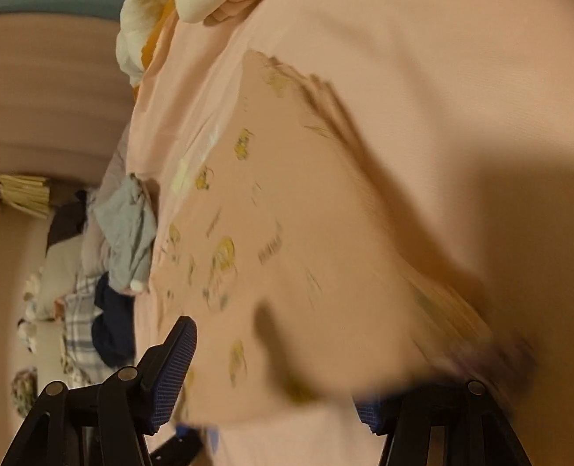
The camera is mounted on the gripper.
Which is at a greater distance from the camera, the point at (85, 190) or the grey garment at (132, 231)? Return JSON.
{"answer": "point at (85, 190)"}
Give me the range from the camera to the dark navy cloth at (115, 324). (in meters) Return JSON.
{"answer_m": 0.577}
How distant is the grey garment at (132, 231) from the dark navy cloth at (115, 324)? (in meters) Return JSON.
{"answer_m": 0.282}
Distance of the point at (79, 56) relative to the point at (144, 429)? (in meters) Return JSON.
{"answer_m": 1.365}
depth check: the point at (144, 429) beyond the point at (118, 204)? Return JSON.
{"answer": false}
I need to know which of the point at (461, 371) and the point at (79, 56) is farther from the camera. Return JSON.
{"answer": "point at (79, 56)"}
